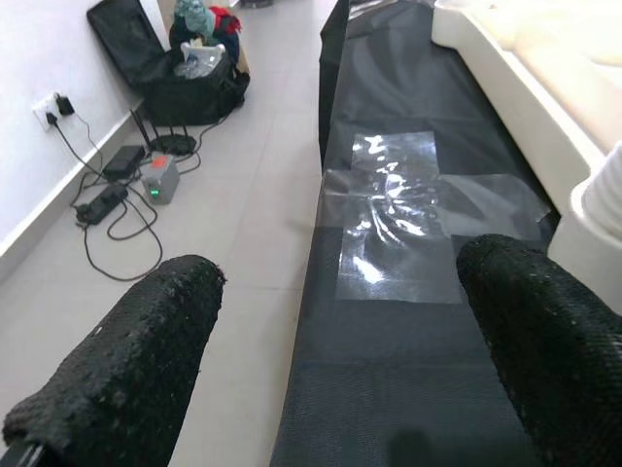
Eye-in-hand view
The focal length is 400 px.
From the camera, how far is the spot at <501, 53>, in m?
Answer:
0.348 m
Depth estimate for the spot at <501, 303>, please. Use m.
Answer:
0.081 m
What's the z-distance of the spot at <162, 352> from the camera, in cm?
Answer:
7.0 cm
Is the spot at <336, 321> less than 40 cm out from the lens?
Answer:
yep
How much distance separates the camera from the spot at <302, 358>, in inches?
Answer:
8.1 in
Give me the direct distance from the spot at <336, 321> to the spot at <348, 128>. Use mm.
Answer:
205 mm
